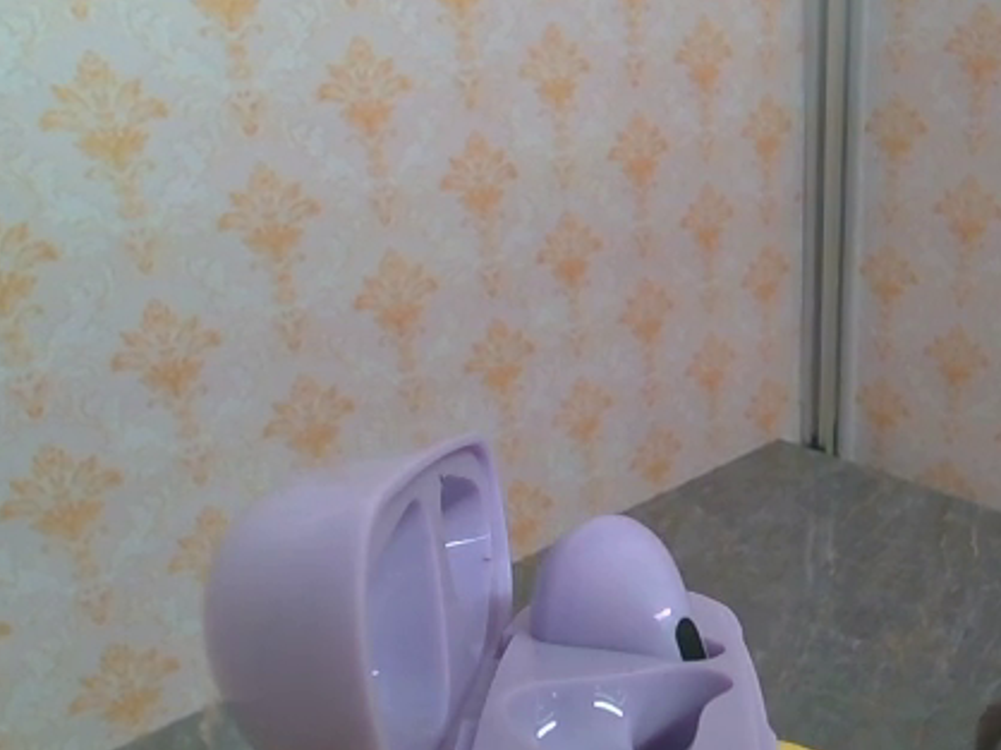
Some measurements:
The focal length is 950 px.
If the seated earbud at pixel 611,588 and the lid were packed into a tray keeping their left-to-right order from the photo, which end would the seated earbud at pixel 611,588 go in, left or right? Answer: Right.
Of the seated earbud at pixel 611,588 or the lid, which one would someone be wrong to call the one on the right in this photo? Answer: The lid.
